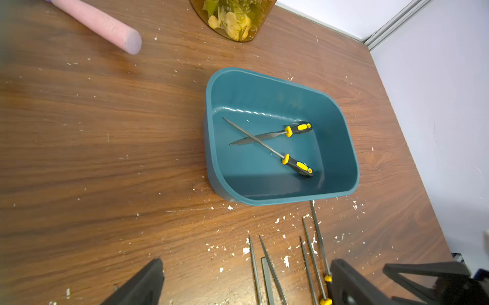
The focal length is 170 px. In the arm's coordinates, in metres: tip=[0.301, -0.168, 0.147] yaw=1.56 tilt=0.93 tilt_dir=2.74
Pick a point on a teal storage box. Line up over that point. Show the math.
Teal storage box: pixel (249, 169)
Where the gripper would land: (195, 248)
Error right in the picture ≈ 0.070 m
Error up in the picture ≈ 0.102 m
Picture right, in the arm's axes = (cos(yaw), sin(yaw)) = (cos(1.56), sin(1.56)) = (0.011, 1.000)
Picture up, in the arm's axes = (-sin(yaw), cos(yaw)) = (-1.000, 0.011)
Move = error right · picture right + error up · picture up = 0.070 · (0.011, 1.000) + 0.102 · (-1.000, 0.011) = (-0.101, 0.071) m
New position = tip + move = (0.301, -0.168) + (-0.101, 0.071) = (0.200, -0.097) m
Distance to move = √((-0.101)² + 0.071²) = 0.123 m
Lined up to begin with (within 0.02 m)? 0.123 ≥ 0.02, so no
